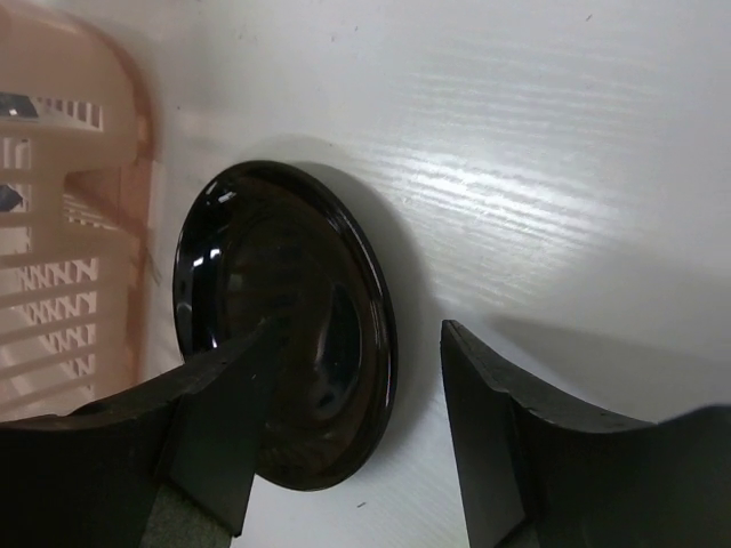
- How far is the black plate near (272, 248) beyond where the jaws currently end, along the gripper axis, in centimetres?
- 6.0 centimetres
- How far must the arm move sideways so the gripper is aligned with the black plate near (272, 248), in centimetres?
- left 4.2 centimetres
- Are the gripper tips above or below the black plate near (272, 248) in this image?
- below
